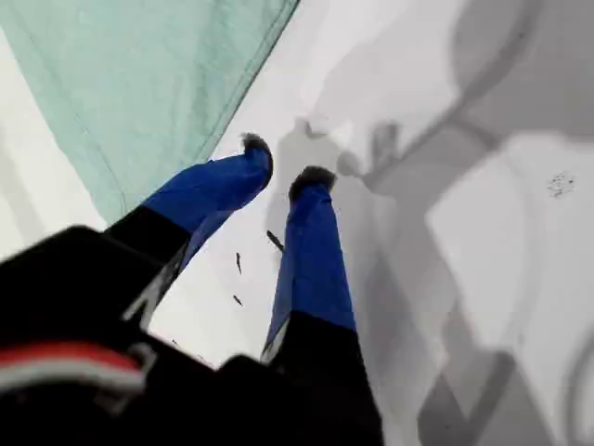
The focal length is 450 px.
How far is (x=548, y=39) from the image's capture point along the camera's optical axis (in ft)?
0.47

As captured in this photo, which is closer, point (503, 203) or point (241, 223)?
point (503, 203)

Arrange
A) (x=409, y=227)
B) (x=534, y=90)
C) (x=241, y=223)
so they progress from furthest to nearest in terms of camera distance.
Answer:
(x=241, y=223), (x=409, y=227), (x=534, y=90)

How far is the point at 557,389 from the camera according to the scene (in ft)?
0.52

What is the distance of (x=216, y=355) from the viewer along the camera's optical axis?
0.833 feet

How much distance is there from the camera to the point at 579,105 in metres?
0.14

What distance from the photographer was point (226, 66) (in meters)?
0.21

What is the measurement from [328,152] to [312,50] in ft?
0.14

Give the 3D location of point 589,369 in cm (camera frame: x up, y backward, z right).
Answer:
(-4.8, -15.1, 9.7)

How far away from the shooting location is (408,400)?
0.622 feet

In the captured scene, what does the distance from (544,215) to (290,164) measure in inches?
4.05

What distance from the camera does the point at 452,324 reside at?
0.17 metres

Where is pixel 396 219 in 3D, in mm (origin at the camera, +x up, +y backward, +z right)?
(1, -180, 41)

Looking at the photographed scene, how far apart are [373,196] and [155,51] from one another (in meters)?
0.14

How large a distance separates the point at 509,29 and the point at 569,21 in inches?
0.67

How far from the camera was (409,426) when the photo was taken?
19.1 cm

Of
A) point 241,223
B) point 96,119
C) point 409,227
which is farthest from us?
point 96,119

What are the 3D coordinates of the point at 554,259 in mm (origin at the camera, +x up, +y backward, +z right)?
(-12, -151, 86)

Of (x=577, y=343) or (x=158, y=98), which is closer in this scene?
(x=577, y=343)

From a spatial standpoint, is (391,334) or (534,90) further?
(391,334)

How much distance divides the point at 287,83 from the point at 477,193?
0.09 metres

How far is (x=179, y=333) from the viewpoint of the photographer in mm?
270
